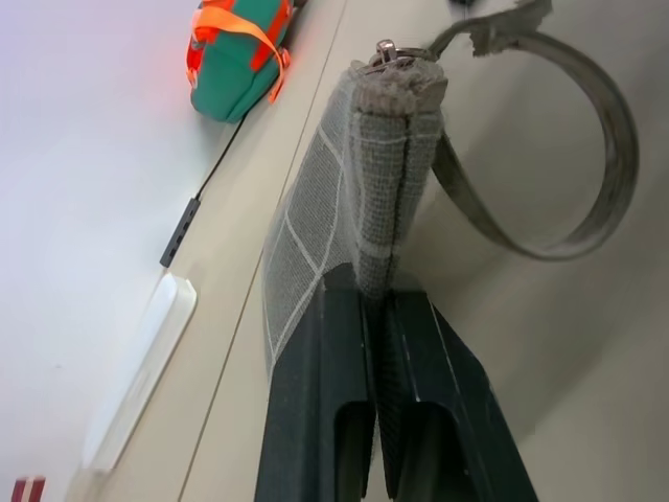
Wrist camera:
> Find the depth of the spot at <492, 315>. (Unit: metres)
I'd say 0.112 metres.
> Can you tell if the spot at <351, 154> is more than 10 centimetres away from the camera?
No
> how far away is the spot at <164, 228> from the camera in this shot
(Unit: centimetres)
Depth: 66.4 centimetres.
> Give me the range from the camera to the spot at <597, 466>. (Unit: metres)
About 0.080 metres from the camera.
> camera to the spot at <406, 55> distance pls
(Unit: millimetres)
Somewhere near 69 millimetres.
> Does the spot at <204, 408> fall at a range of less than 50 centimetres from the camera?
Yes
